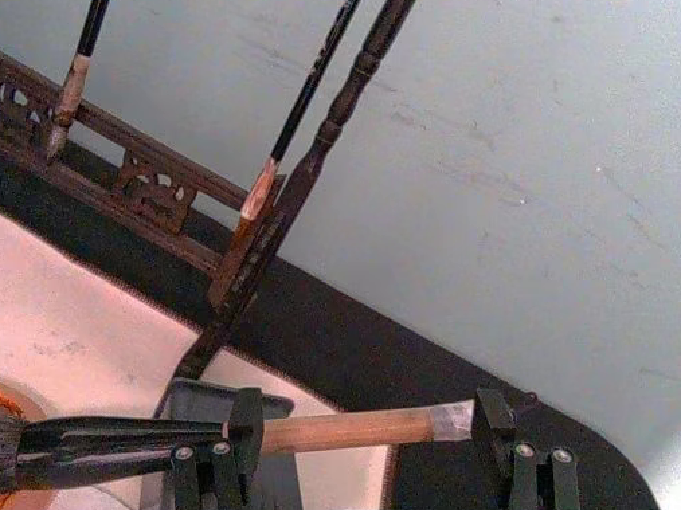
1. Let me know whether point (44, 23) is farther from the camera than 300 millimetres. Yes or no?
yes
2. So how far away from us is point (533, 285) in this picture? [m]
about 0.470 metres
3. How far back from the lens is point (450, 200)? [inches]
about 17.9 inches
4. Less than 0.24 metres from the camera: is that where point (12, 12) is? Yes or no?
no
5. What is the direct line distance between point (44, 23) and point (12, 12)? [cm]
about 3.2 centimetres
